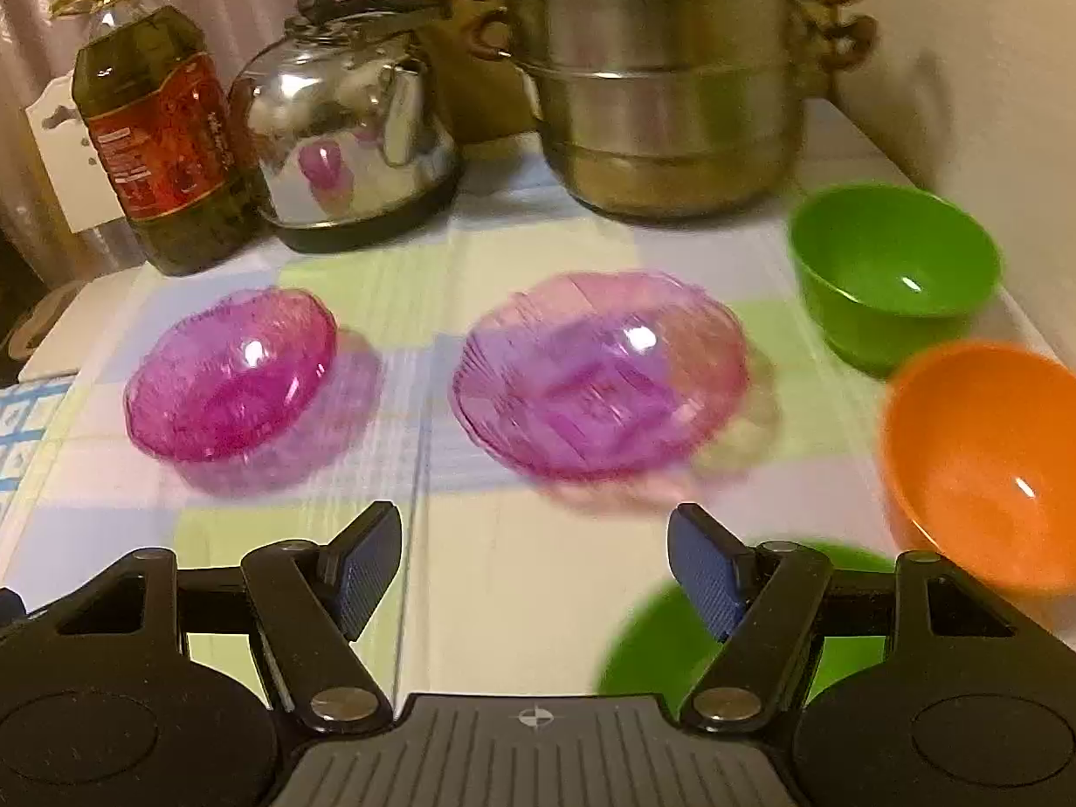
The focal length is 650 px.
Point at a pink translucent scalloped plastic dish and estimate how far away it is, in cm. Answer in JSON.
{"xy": [596, 375], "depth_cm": 45.1}
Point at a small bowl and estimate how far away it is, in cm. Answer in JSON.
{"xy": [893, 265], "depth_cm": 43.0}
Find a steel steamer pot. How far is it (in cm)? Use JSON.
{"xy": [655, 17], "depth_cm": 43.3}
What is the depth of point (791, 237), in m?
0.40
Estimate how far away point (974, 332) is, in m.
0.41
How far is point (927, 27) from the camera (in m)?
0.47
